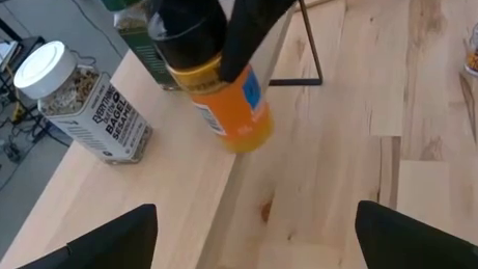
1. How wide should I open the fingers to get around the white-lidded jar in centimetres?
5.4 centimeters
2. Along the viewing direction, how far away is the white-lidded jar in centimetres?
24.3 centimeters
